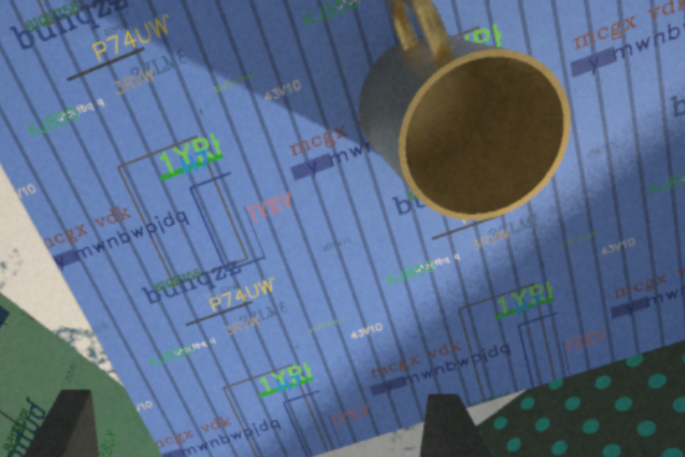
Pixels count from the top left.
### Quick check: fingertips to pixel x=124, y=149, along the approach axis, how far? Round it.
28 cm

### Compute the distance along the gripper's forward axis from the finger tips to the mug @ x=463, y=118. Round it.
29 cm

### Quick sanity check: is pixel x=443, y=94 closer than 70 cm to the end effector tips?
yes

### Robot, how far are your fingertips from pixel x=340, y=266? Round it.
31 cm

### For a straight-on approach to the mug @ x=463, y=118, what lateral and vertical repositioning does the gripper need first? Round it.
right: 12 cm, then up: 1 cm

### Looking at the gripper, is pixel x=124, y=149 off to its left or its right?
left

